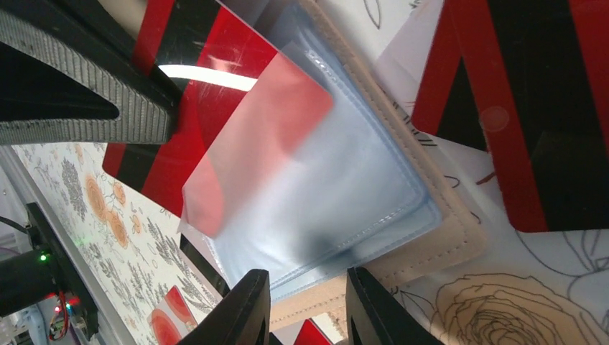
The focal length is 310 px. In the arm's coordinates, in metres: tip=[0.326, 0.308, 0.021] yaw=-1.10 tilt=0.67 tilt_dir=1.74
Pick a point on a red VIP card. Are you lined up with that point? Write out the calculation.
Red VIP card: at (533, 43)
Where the gripper would land if it went straight down: (329, 271)
Gap right in the picture ≈ 0.047 m
Gap up in the picture ≈ 0.066 m
Picture right, in the arm's axes = (cos(yaw), sin(yaw)) = (cos(-1.10), sin(-1.10)) = (0.454, -0.891)
Picture up, in the arm's axes = (-sin(yaw), cos(yaw)) = (0.891, 0.454)
Move = gap right · picture right + gap up · picture up = 0.047 · (0.454, -0.891) + 0.066 · (0.891, 0.454) = (0.080, -0.012) m
Target = tip + move = (0.326, 0.308) + (0.080, -0.012) = (0.406, 0.296) m
Length of the move = √(0.080² + (-0.012)²) = 0.081 m
Lined up (within 0.02 m)? 0.081 ≥ 0.02, so no
